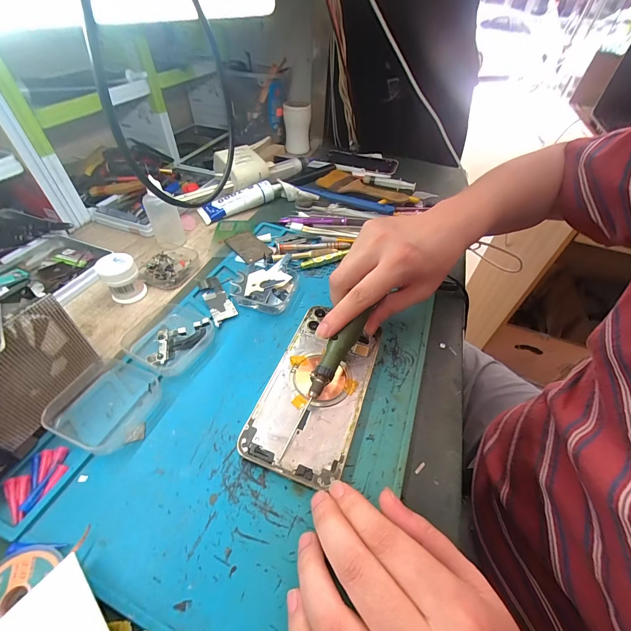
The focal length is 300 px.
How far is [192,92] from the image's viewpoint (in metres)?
0.596

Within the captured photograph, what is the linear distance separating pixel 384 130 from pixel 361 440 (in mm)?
596

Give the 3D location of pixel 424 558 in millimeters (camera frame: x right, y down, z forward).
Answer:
(53, 119, 147)

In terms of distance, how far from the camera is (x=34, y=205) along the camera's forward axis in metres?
0.377

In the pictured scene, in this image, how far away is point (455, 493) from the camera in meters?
0.209

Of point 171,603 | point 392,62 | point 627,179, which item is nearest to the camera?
point 171,603

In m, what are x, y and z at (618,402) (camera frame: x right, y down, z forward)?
(0.233, 0.067, 0.230)

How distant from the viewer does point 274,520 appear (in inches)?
7.61

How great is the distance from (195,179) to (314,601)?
1.869ft

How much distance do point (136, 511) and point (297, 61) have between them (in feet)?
2.175

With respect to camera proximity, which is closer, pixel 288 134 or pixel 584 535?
pixel 584 535

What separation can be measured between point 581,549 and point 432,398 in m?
0.145

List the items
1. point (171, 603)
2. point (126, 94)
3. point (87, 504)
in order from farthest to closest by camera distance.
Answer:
point (126, 94) > point (87, 504) > point (171, 603)

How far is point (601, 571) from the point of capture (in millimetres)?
206

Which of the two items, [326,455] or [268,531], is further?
[326,455]

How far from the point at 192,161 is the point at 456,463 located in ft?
1.970

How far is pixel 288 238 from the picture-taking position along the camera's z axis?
39.9cm

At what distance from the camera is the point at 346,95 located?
0.520m

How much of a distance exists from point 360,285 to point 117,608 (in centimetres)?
24.2

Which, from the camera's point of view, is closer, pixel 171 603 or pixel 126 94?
pixel 171 603

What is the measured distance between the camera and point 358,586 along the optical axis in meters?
0.141

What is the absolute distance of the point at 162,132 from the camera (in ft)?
1.625

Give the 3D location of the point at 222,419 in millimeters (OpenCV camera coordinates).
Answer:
(-73, 82, 236)
